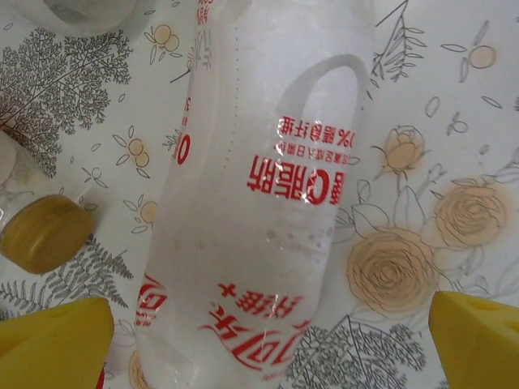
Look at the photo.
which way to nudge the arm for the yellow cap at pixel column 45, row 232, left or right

left

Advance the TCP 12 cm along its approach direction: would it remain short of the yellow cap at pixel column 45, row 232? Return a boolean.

false

